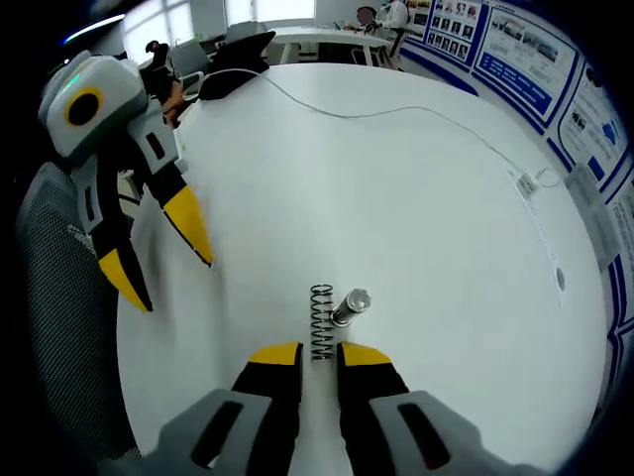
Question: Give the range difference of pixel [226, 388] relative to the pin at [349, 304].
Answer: ~0.023 m

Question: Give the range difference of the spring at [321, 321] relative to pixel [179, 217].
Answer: ~0.040 m

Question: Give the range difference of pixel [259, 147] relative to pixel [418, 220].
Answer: ~0.040 m

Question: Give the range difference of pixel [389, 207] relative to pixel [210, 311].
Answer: ~0.051 m

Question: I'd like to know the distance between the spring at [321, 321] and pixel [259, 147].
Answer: ~0.205 m

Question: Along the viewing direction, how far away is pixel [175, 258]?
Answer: ~0.156 m

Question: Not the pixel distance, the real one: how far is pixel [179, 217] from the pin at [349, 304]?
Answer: ~0.104 m

